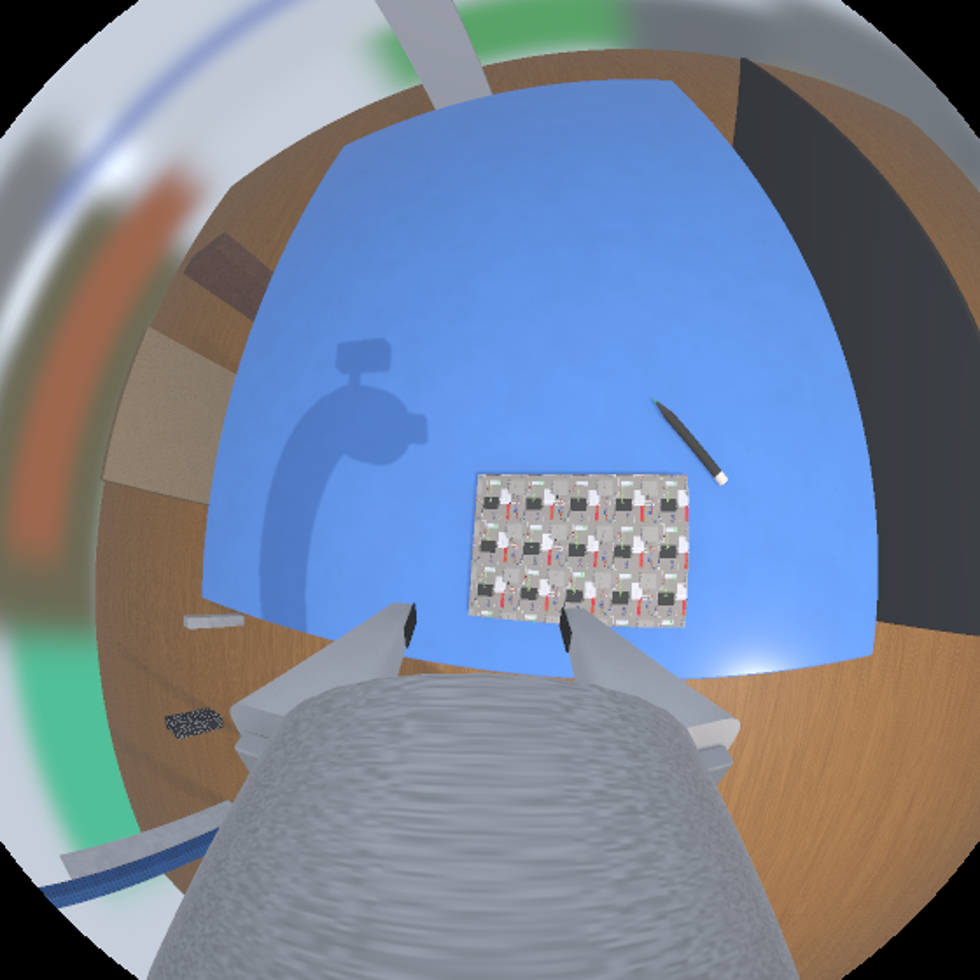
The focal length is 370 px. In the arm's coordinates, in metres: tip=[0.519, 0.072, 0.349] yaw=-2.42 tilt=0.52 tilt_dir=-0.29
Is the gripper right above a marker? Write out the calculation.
Marker: pixel (693, 443)
Spot straight below the gripper: (566, 580)
Error right in the picture ≈ 0.148 m
Error up in the picture ≈ 0.149 m
Picture right, in the arm's axes = (cos(yaw), sin(yaw)) = (cos(-2.42), sin(-2.42)) = (-0.751, -0.661)
Picture up, in the arm's axes = (-sin(yaw), cos(yaw)) = (0.661, -0.751)
Move = error right * picture right + error up * picture up = 0.148 * (-0.751, -0.661) + 0.149 * (0.661, -0.751) = (-0.013, -0.210) m
New position = tip + move = (0.519, 0.072) + (-0.013, -0.210) = (0.506, -0.138) m
Length of the move = sqrt((-0.013)^2 + (-0.210)^2) = 0.210 m
Lined up (within 0.02 m)? 0.210 >= 0.02, so no
